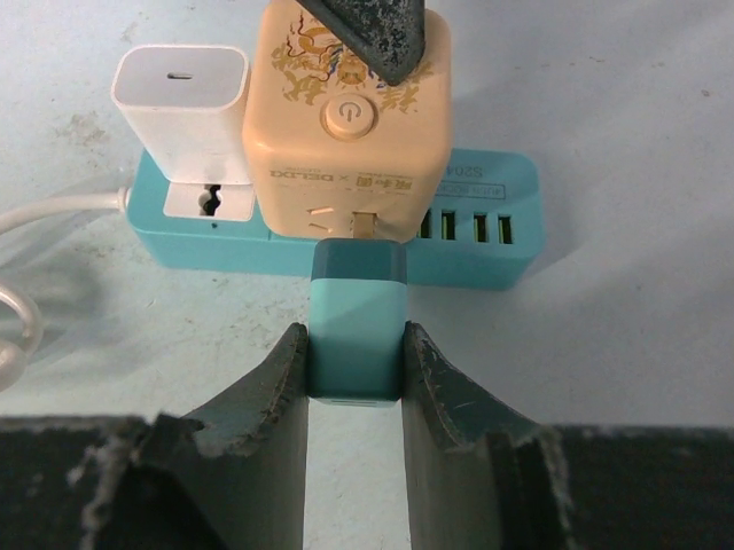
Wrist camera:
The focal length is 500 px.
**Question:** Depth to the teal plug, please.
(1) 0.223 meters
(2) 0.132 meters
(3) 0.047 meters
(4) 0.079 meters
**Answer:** 2

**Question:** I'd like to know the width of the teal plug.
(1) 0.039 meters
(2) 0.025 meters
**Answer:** 2

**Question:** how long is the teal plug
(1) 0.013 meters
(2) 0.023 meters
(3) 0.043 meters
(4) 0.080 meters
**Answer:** 3

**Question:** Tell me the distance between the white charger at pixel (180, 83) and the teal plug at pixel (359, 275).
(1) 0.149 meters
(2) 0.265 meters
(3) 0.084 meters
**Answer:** 3

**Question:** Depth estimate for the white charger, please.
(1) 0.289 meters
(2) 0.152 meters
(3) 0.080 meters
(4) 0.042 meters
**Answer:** 2

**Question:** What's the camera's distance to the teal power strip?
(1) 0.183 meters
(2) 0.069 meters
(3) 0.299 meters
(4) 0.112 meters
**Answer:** 1

